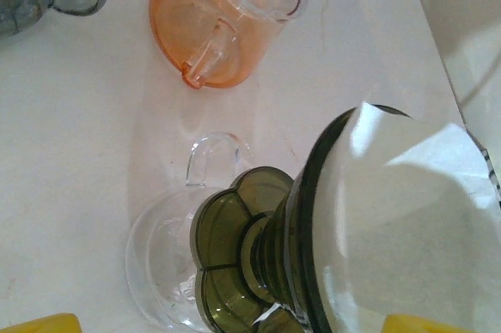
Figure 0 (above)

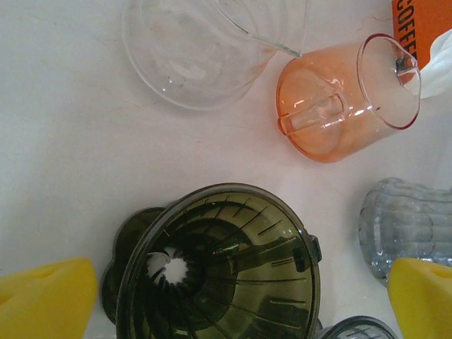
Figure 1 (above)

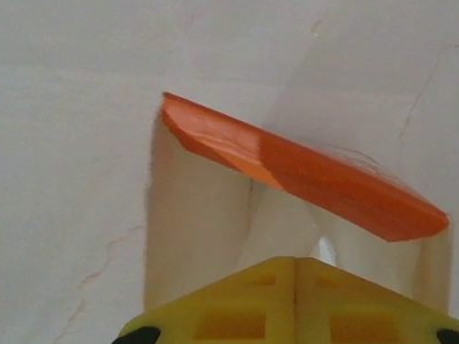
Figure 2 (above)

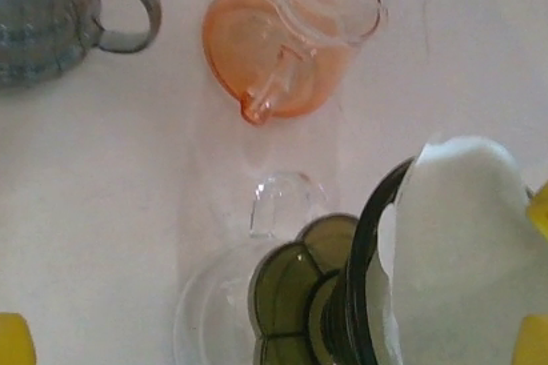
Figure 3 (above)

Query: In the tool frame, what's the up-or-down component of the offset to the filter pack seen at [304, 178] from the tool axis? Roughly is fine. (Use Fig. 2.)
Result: In the end effector frame, the vertical misalignment between the approach axis and the filter pack seen at [304, 178] is 0.03 m up.
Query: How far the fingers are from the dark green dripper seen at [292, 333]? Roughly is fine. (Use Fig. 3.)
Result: The separation between the fingertips and the dark green dripper seen at [292, 333] measures 0.12 m.
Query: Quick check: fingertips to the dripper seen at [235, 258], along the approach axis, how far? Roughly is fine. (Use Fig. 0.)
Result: Looking down the gripper's axis, the fingertips are behind the dripper seen at [235, 258] by 0.07 m.
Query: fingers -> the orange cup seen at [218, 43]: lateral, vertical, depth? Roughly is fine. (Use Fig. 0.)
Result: To land the fingertips on the orange cup seen at [218, 43], translate the gripper 0.01 m left, 0.07 m up and 0.17 m forward.
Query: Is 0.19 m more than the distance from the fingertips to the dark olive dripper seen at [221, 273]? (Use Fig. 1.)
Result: yes
